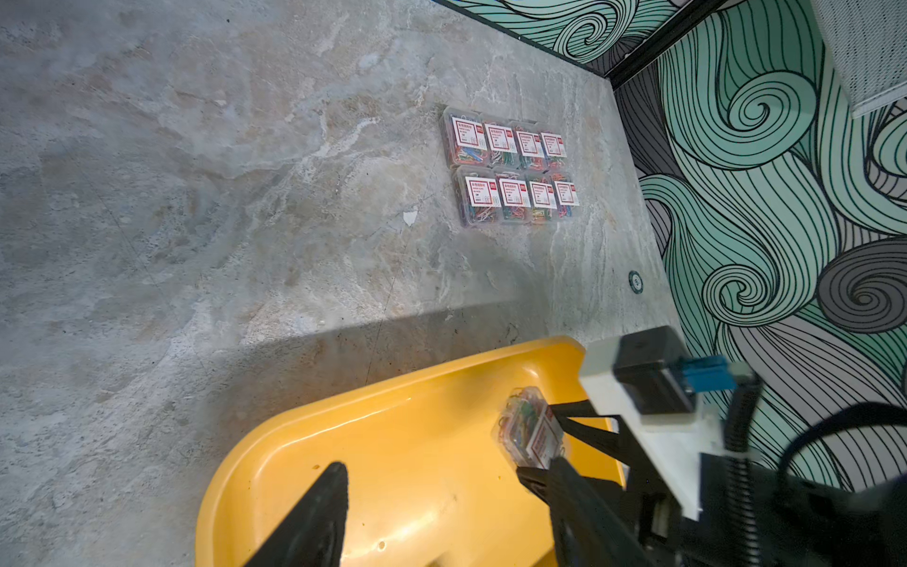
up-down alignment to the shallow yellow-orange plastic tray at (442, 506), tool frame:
21.1cm down.
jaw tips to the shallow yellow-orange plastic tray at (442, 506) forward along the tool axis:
11.4cm.
